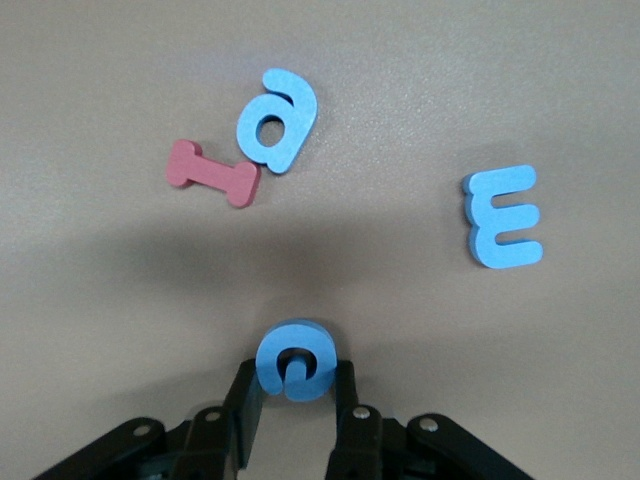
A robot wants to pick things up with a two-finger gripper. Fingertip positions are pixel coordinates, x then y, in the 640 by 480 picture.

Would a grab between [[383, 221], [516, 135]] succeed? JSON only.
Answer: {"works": false, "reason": "slips"}

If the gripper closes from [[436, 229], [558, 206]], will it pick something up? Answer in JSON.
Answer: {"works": true}

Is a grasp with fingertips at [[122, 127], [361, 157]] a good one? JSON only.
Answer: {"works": true}

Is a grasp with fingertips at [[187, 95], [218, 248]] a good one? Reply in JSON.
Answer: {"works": true}

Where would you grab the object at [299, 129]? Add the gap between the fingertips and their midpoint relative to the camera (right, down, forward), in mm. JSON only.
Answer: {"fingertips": [[161, 210], [339, 84]], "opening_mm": 80, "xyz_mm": [-27, -34, 141]}

